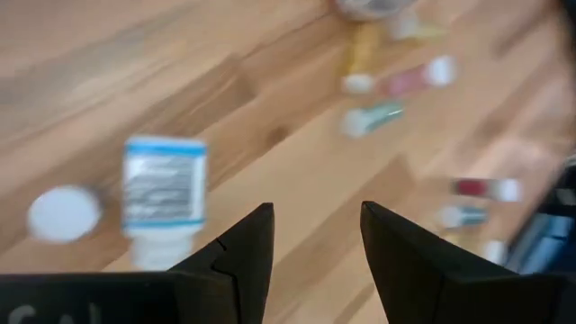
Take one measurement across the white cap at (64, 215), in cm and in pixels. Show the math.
Real size ≈ 2.7 cm
Endpoints: (59, 186), (70, 241)
Size in pixels = √((70 - 59)² + (241 - 186)²) = 56 px
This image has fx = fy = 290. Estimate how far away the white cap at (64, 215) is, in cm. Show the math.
Distance = focal length · real size / size in pixels = 290 · 2.7 / 56 = 14.0 cm
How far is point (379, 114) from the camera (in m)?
0.30
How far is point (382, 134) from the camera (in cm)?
31.5
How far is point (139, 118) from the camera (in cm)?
21.0
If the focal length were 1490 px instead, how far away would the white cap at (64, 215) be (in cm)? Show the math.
Distance = focal length · real size / size in pixels = 1490 · 2.7 / 56 = 71.8 cm
